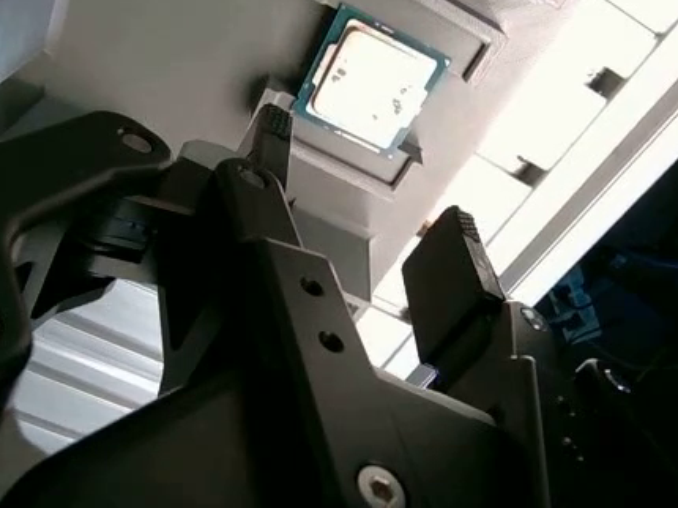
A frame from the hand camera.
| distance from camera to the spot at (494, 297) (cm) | 13.3 |
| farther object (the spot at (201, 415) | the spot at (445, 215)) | spot at (445, 215) |
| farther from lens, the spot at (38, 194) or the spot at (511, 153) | spot at (511, 153) |
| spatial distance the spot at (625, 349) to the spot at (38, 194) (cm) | 146.1 |
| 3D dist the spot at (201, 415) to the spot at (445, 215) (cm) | 10.2 |
